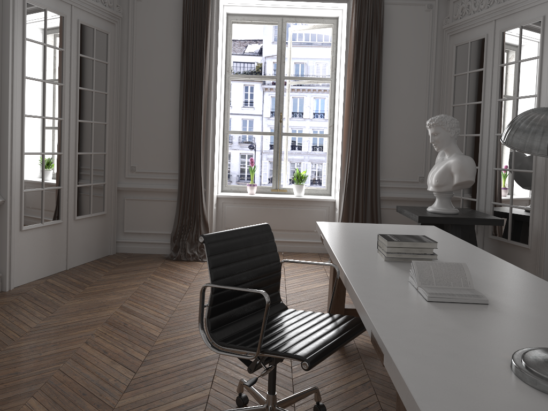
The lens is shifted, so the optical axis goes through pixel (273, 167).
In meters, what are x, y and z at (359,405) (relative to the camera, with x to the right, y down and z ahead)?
(0.44, 1.22, 2.42)

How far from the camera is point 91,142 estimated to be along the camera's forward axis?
5.04m

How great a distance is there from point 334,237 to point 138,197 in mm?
3262

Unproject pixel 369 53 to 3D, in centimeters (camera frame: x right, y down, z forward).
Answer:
(109, -130, 538)

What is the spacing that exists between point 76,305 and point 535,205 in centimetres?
393

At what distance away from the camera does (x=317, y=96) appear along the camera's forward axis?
356 inches

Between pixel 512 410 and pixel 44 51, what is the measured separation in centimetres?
451

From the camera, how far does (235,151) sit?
9058mm

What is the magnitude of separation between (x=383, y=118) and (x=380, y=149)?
14.6 inches

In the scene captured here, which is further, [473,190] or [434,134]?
[473,190]

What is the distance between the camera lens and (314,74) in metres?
9.02

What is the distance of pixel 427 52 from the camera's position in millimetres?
5505

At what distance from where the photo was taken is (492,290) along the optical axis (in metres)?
1.94

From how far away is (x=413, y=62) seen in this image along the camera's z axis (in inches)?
217

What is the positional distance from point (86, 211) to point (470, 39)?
4.44 meters

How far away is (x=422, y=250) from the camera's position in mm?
2383

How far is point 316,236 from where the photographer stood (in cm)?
595

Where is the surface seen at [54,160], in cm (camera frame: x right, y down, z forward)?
(-210, -6, 453)

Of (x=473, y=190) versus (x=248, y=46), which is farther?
(x=248, y=46)

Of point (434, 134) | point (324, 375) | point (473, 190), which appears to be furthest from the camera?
point (473, 190)

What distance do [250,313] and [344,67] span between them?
12.9ft

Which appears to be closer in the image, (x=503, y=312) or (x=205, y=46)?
(x=503, y=312)

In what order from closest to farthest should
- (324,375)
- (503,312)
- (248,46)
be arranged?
1. (503,312)
2. (324,375)
3. (248,46)
